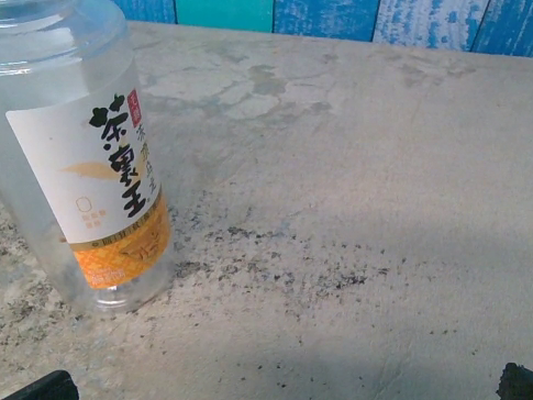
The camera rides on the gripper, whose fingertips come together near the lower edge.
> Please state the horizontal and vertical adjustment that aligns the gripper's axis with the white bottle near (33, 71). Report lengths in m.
Left 0.067 m, up 0.062 m.
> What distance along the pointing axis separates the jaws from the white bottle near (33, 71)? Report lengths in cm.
4.9 cm.
